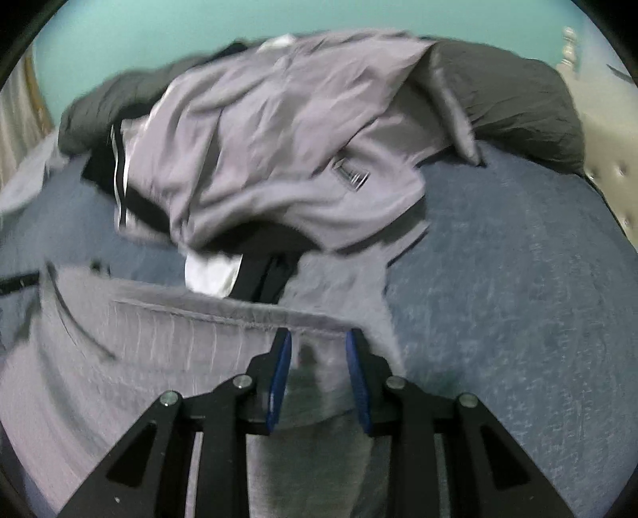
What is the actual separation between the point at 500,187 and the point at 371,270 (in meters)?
0.318

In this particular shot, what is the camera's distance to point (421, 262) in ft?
0.725

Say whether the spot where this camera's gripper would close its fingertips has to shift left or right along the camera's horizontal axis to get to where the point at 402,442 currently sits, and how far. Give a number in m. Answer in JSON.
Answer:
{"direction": "right", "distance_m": 0.020}

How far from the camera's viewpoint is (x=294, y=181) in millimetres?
219

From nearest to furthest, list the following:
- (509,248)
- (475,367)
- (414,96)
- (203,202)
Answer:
(475,367), (203,202), (509,248), (414,96)

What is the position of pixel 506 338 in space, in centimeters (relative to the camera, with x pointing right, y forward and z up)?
(17.0, 16.8, -5.8)

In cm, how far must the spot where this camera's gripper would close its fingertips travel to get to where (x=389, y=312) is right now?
8.4

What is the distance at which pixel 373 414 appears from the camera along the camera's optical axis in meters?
0.063

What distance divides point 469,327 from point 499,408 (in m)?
0.078

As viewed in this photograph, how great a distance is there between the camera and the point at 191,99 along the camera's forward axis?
0.205 meters

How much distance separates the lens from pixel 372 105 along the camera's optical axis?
9.39 inches

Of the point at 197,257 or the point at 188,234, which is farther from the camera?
the point at 197,257

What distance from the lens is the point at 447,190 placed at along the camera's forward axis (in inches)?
11.57

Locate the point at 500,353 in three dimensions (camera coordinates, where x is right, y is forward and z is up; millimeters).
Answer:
(158, 161, -69)

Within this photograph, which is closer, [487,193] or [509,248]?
[509,248]

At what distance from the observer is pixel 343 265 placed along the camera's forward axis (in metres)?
0.208

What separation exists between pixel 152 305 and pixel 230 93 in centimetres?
24.2

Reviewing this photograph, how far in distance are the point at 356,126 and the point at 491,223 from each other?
20.8 centimetres

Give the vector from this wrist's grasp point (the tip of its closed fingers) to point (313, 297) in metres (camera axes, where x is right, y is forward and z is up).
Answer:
(-0.005, 0.064, 0.018)

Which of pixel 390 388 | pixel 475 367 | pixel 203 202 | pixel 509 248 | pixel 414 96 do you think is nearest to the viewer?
pixel 390 388

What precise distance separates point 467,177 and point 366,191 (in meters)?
0.213

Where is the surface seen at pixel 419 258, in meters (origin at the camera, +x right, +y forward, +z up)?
(0.098, 0.224, 0.015)

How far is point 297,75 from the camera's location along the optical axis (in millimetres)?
236

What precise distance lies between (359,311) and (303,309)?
0.043 metres

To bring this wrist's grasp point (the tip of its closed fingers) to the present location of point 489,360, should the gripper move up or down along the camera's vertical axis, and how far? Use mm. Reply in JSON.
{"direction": "down", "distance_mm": 36}

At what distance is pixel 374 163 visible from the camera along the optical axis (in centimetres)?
24.8
